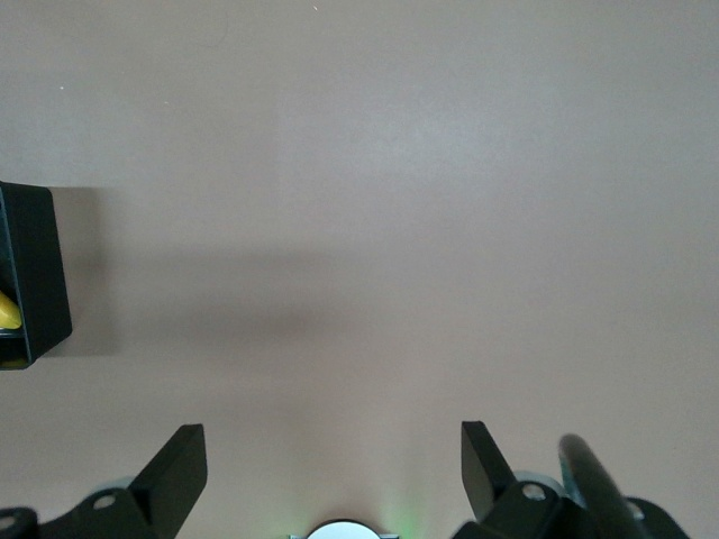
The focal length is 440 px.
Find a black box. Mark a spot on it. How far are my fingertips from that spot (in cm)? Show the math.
Where the fingertips would meet: at (333, 429), depth: about 16.4 cm
Black box: at (32, 270), depth: about 55.7 cm
Ahead = object depth - fingertip depth = 55.7 - 16.4 = 39.3 cm
Right of the fingertips: about -41.7 cm
Down from the fingertips: about -6.1 cm
Total distance = sqrt(ahead^2 + right^2 + down^2) = sqrt(39.3^2 + (-41.7)^2 + (-6.1)^2) = 57.6 cm
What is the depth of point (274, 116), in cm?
60.4
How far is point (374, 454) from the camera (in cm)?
70.8
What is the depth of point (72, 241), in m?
0.634
